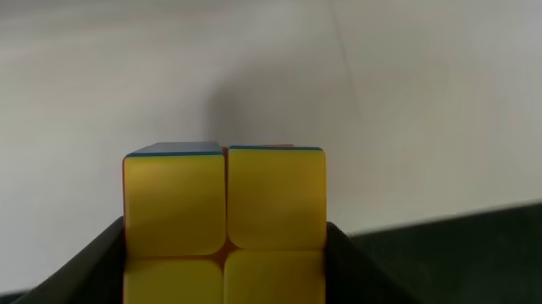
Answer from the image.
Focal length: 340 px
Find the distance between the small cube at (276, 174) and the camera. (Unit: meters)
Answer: Around 0.084 metres.
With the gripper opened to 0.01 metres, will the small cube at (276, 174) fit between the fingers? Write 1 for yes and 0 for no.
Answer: 0
